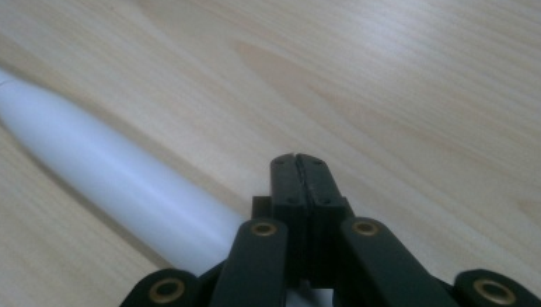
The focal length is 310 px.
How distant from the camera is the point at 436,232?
0.399 feet

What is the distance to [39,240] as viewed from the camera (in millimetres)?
112

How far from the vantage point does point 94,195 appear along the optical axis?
115 mm

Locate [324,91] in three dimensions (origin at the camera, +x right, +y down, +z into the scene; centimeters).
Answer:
(2.6, -3.0, 14.9)

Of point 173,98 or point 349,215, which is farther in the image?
point 173,98

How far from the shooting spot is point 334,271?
0.249 ft

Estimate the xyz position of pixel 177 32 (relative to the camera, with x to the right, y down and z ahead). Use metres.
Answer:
(-0.049, -0.064, 0.161)

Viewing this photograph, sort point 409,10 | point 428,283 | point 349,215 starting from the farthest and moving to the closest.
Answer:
point 409,10 → point 349,215 → point 428,283

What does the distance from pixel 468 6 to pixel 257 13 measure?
0.126 metres

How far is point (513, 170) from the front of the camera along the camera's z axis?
0.136 m

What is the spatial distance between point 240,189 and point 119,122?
6.3 cm

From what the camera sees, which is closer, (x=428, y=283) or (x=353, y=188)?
(x=428, y=283)

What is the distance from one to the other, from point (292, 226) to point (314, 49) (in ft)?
0.369

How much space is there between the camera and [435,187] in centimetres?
13.0

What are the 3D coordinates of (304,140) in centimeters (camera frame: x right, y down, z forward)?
(1.5, -0.6, 13.7)

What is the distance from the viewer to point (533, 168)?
0.137 m

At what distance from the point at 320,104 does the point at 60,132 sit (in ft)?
0.369

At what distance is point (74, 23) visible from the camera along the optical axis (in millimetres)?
161

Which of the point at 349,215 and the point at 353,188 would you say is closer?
the point at 349,215

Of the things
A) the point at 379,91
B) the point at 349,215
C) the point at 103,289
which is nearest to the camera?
the point at 349,215

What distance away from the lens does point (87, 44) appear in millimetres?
155

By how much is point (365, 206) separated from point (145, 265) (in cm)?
8.8

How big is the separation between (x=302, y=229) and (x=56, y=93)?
0.134 metres
